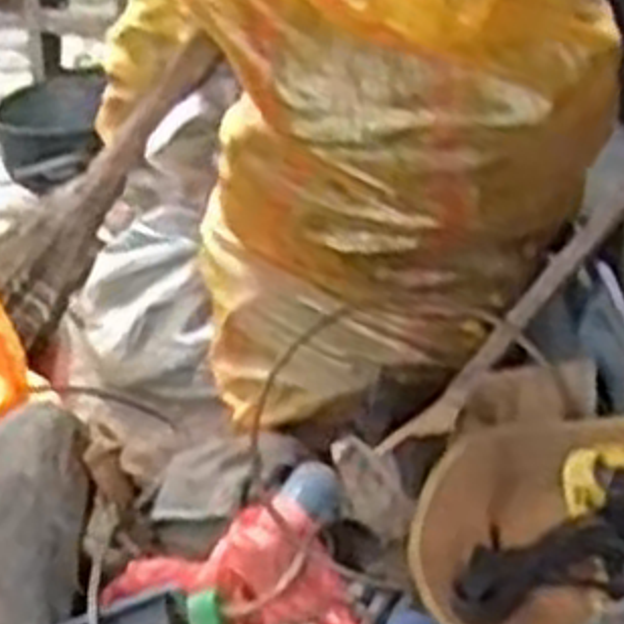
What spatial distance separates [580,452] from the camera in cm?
104.0

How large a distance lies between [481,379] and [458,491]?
15.6 centimetres

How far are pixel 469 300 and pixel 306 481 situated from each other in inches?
8.88

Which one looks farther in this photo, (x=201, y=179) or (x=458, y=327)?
(x=201, y=179)

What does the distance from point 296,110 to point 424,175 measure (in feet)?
0.36

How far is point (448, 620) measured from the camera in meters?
0.96

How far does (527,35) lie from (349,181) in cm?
17.9

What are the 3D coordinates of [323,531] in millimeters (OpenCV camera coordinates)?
(9, 169, 1104)

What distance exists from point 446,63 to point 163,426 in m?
0.47

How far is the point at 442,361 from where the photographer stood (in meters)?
1.29

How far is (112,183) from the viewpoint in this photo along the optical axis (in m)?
1.61

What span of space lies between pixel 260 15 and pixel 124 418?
0.46 meters

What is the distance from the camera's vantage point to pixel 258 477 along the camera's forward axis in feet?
3.85

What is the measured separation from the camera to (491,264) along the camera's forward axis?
124.6 cm

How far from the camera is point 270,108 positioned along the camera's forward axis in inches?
44.77

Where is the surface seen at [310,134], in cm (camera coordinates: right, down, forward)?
(-0.1, -13.8, 114.3)

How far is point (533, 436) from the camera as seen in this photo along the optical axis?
105.0 cm

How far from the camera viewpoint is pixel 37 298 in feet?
5.37

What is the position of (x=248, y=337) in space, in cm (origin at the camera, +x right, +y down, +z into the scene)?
(-5.7, 2.3, 129.5)
